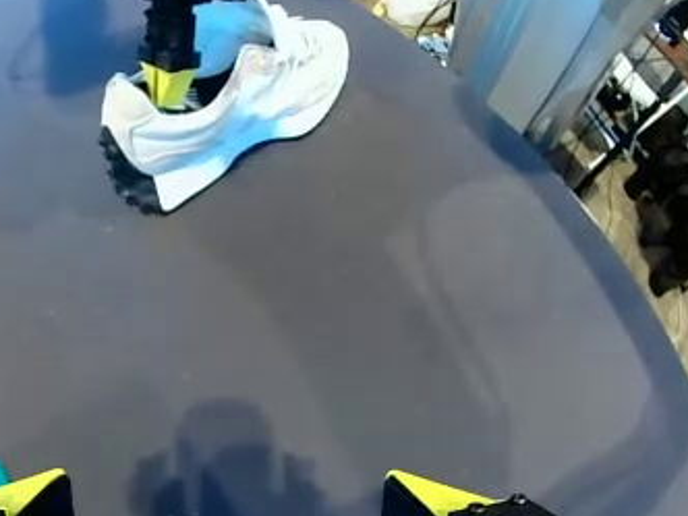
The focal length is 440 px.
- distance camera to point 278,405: 30.6 centimetres
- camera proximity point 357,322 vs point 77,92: point 357,322
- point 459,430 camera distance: 32.8 centimetres
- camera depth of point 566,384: 37.1 centimetres
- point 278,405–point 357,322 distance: 9.1 centimetres
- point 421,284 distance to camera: 37.9 centimetres
